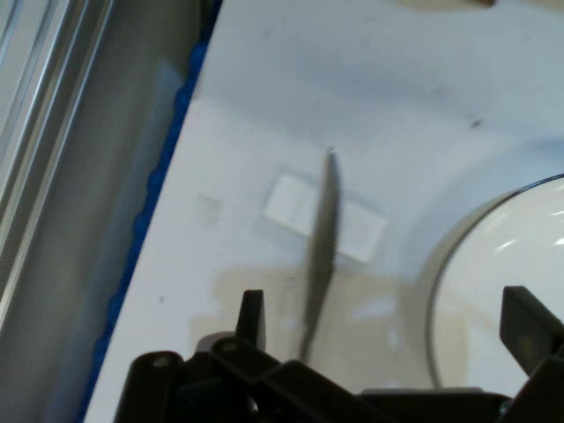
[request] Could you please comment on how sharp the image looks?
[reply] Somewhat blurry and soft
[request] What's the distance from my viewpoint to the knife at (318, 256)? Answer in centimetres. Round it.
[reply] Approximately 35 centimetres.
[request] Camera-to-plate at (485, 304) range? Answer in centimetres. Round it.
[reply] Somewhere near 31 centimetres.
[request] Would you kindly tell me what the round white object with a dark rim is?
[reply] A plate
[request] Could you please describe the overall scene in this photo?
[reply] A robot gripper with black fingers is positioned over a white tabletop. On the table are a knife, a small pale rectangle beneath it, and a white plate with a dark rim at the right. A grey area with metallic-looking strips lies beyond the table's blue edge on the left.
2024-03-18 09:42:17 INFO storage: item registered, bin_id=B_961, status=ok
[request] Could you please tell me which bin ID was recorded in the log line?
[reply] The recorded bin ID is B_961.
